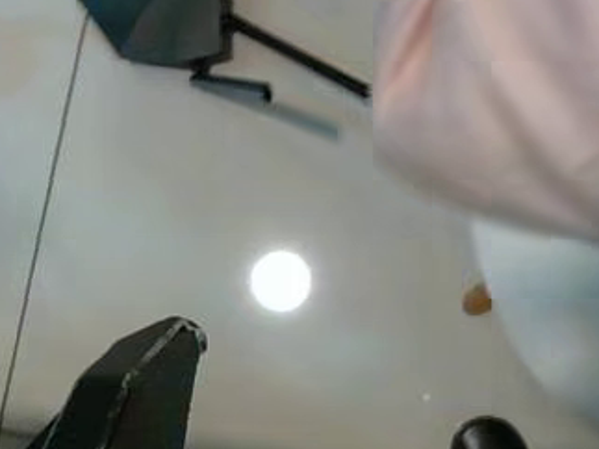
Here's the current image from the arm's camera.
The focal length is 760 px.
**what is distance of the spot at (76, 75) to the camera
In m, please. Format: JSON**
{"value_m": 0.859}

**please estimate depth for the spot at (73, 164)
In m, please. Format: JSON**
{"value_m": 0.845}

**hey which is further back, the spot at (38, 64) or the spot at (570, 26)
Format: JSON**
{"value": "spot at (38, 64)"}

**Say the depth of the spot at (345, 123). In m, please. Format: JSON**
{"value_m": 0.777}

